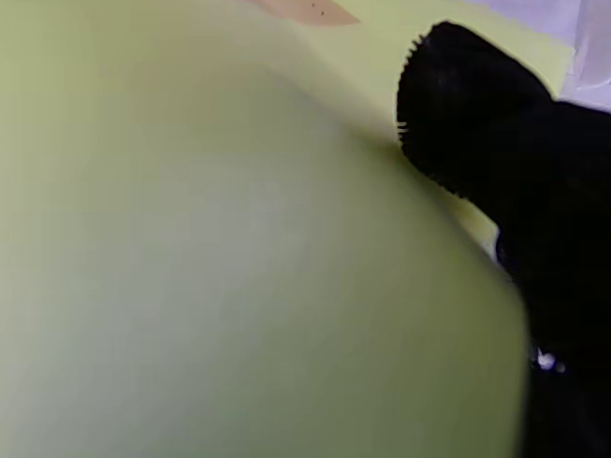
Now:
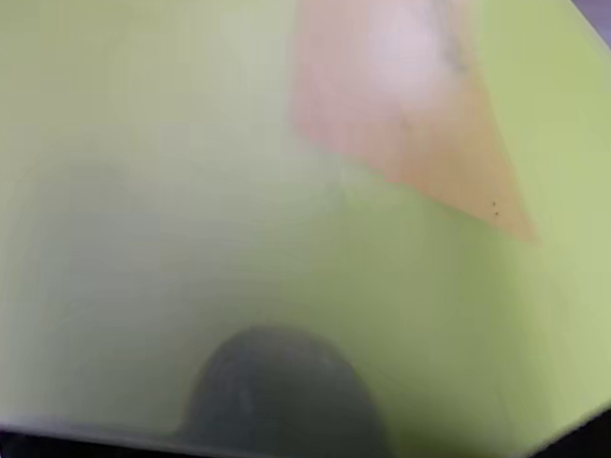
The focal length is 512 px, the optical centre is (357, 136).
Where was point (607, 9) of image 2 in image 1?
out of view
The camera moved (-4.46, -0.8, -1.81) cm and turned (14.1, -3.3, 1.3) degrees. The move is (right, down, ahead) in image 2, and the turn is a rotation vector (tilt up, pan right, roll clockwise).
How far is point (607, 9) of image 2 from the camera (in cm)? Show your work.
Same point in image 1: out of view, so can't triangulate
Depth: about 78.9 cm
